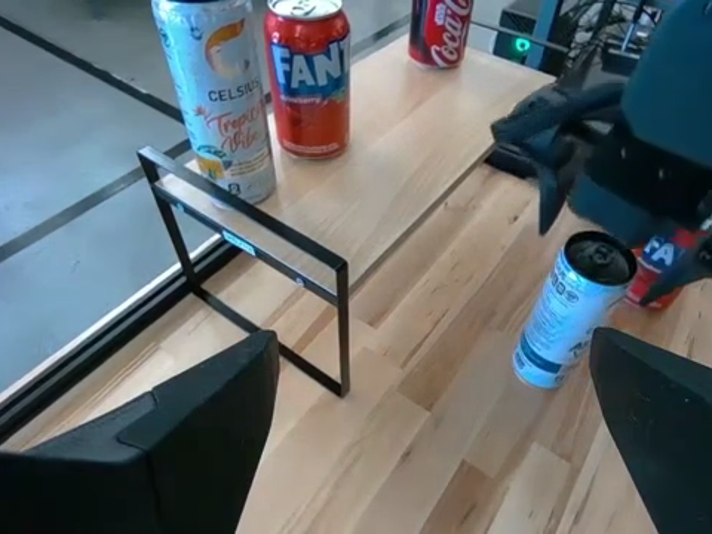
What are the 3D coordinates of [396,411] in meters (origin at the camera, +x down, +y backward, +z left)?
(0.131, -0.431, -0.037)

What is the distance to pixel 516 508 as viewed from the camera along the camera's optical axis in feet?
1.226

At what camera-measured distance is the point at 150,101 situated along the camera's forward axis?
8.076 feet

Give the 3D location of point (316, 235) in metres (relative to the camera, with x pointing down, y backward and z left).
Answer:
(-0.024, -0.369, 0.029)

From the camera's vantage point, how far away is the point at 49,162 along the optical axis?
2.127 metres

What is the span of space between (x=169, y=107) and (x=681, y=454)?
2666 millimetres

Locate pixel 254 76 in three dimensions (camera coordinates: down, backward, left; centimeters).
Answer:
(-12.5, -32.0, 6.6)

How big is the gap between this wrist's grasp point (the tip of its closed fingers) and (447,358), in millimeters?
372

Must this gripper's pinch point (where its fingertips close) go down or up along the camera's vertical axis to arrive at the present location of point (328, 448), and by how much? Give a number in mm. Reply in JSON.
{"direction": "down", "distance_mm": 135}

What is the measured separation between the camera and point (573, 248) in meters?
0.352

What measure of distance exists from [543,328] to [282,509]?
258 millimetres

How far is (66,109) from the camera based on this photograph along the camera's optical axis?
240.7cm

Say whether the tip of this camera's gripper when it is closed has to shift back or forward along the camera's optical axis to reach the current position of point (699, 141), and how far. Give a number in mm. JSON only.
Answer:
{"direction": "forward", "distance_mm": 74}

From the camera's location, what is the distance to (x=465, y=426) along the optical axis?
42.0 centimetres

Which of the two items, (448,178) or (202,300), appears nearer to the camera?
(448,178)

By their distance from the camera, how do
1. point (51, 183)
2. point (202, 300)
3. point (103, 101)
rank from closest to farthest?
point (202, 300)
point (51, 183)
point (103, 101)

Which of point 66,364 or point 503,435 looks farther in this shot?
point 66,364

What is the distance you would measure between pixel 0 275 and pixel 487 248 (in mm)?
1789

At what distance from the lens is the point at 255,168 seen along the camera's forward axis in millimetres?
368

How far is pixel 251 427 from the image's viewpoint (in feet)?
0.303

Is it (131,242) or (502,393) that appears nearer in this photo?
(502,393)

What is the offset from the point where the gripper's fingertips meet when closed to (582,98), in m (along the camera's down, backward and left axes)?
(-0.122, -0.172, -0.118)

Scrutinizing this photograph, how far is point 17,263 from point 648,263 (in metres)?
1.962

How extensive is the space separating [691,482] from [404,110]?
1.504 feet

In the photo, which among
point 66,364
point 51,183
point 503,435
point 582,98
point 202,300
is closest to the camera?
point 582,98

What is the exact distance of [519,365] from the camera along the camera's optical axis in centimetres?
44.9

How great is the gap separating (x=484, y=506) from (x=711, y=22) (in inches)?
13.92
